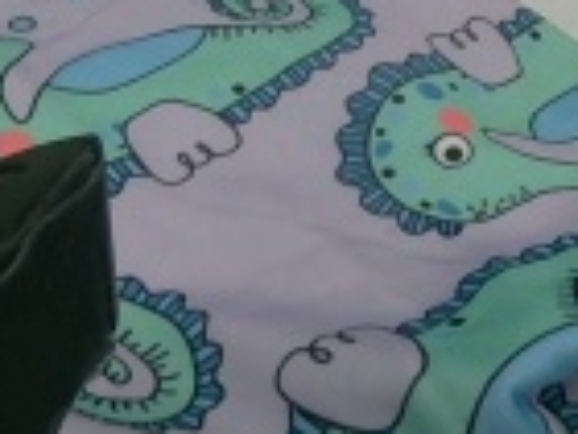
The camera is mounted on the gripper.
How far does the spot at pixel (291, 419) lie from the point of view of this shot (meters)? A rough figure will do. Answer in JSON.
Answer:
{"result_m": 0.14}
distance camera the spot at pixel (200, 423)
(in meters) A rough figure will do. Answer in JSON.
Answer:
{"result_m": 0.15}
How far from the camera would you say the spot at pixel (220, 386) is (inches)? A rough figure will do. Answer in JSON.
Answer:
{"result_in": 6}
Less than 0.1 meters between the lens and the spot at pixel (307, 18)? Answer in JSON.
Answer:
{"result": false}
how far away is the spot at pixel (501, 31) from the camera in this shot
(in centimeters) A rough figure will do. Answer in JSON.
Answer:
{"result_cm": 23}
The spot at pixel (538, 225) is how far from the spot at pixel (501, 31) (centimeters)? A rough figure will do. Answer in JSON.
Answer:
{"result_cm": 7}
